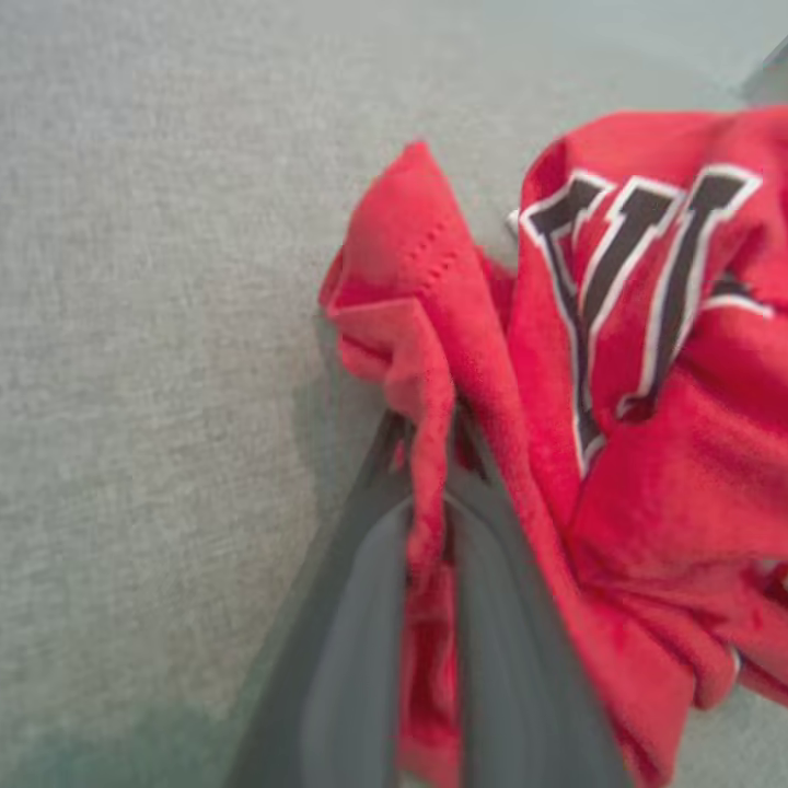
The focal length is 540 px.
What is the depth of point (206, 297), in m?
0.136
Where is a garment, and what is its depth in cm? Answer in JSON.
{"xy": [711, 375], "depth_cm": 9.6}
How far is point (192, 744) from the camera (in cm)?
9.4
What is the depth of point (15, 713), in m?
0.086
